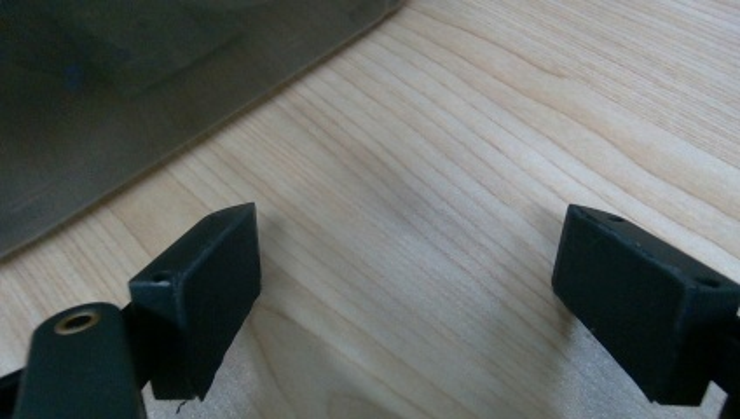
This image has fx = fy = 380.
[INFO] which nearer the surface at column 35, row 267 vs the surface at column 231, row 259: the surface at column 231, row 259
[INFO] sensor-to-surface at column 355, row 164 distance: 119 mm
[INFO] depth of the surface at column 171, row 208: 112 mm
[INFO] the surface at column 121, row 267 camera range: 103 mm
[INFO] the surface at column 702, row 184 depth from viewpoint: 114 mm
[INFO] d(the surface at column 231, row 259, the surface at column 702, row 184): 136 mm
